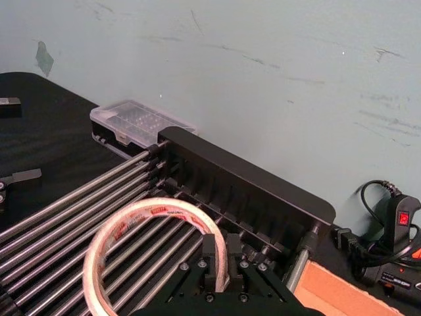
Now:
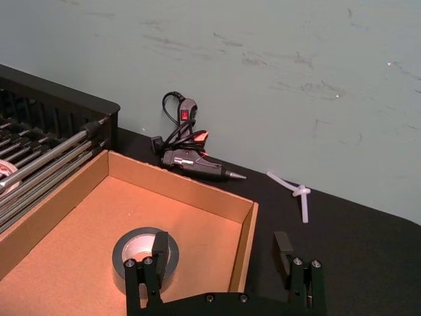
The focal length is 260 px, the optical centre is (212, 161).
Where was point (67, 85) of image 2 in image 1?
[233, 145]
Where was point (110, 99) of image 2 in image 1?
[283, 168]
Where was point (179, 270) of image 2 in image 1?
out of view
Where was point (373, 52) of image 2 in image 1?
out of view
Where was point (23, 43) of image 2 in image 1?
[197, 99]
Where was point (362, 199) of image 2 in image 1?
out of view
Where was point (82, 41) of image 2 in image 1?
[269, 106]
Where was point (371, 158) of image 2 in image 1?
out of view
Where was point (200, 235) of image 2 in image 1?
out of view
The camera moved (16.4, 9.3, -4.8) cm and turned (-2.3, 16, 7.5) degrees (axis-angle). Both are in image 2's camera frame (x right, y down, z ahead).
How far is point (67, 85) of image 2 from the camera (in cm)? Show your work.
In image 1: (233, 145)
Lens distortion: small
With the camera's turn undone = (233, 145) rotated by (2.3, -16, -7.5) degrees = (157, 136)
Disparity in x = 157 − 67 = 90 px
Pixels from centre = 157 − 212 = -55 px
Depth = (focal length × move right − pixels from centre × move ahead) ÷ disparity = (260 × 16.4 − (-55) × (-4.8)) ÷ 90 = (4264 − 264) ÷ 90 = 4000 ÷ 90 = 44.4 cm
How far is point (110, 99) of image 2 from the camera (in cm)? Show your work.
In image 1: (283, 168)
Lens distortion: small
With the camera's turn undone = (283, 168) rotated by (2.3, -16, -7.5) degrees = (209, 153)
Disparity in x = 209 − 110 = 99 px
Pixels from centre = 209 − 212 = -3 px
Depth = (focal length × move right − pixels from centre × move ahead) ÷ disparity = (260 × 16.4 − (-3) × (-4.8)) ÷ 99 = (4264 − 14.4) ÷ 99 = 4249.6 ÷ 99 = 42.9 cm
